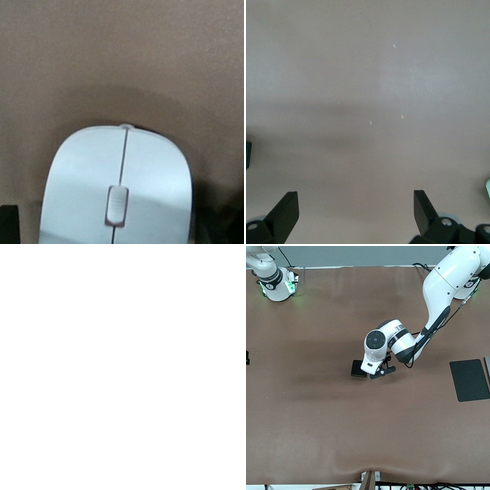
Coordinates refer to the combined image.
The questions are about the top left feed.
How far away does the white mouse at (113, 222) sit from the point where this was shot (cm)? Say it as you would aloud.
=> Thirteen centimetres
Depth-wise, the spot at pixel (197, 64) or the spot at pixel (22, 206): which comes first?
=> The spot at pixel (197, 64)
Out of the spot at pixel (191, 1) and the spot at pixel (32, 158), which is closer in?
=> The spot at pixel (191, 1)
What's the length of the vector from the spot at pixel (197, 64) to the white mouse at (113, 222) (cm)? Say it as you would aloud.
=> Seven centimetres
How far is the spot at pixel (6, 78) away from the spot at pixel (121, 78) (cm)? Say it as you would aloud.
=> Five centimetres
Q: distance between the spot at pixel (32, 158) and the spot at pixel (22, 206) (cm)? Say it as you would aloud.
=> Two centimetres
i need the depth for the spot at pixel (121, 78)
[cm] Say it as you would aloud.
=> Fourteen centimetres
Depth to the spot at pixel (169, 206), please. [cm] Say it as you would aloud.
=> Thirteen centimetres
